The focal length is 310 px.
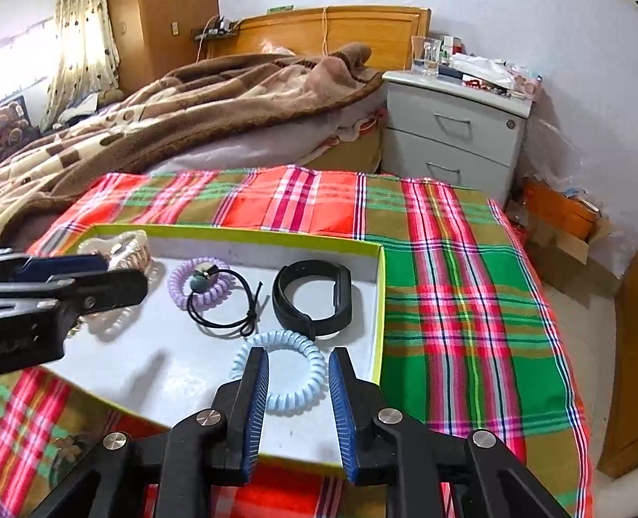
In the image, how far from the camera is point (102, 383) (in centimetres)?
15.9

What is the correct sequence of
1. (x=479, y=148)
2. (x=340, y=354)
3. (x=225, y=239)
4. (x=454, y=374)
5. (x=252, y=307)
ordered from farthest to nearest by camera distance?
(x=479, y=148), (x=225, y=239), (x=252, y=307), (x=454, y=374), (x=340, y=354)

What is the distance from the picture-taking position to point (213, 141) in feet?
1.830

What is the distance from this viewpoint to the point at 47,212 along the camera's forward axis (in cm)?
38.3

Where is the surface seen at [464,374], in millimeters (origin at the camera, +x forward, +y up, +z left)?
(172, -70, -93)

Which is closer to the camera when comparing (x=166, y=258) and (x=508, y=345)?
(x=508, y=345)

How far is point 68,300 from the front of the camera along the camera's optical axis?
90mm

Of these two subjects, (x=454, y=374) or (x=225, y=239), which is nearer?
(x=454, y=374)

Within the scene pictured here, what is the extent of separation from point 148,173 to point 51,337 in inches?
20.17

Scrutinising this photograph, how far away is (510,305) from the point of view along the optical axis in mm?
211

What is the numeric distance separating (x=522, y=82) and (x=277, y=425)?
109.8 cm

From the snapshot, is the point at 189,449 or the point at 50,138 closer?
the point at 189,449

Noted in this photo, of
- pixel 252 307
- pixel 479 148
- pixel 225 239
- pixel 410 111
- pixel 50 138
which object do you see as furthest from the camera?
pixel 50 138

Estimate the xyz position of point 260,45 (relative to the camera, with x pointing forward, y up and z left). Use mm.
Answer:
(1411, 1184, 292)

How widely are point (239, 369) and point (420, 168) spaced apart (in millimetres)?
813

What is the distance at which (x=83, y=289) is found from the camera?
10.1 centimetres

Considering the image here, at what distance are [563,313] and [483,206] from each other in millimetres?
851

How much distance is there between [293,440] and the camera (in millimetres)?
144

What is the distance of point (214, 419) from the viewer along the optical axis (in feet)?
0.236

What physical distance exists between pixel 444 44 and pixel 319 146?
741mm

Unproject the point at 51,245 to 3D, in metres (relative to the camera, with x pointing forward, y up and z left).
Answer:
(0.282, 0.024, 0.329)

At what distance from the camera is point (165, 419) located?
0.481 feet

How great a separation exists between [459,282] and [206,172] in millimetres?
334
